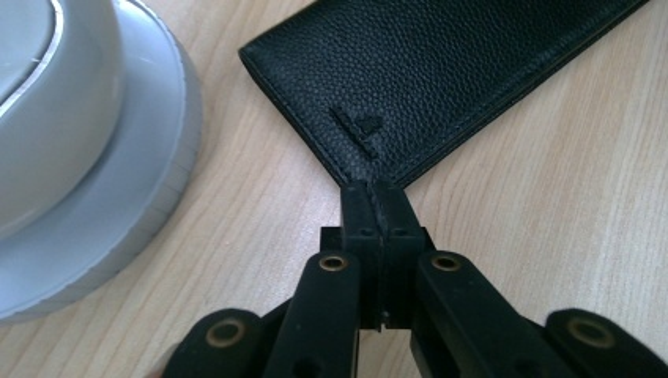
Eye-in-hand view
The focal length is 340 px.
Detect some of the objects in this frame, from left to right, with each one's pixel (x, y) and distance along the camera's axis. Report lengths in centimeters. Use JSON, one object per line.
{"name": "white saucer", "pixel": [46, 266], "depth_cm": 13.3}
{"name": "white cup", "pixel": [62, 76], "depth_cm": 9.2}

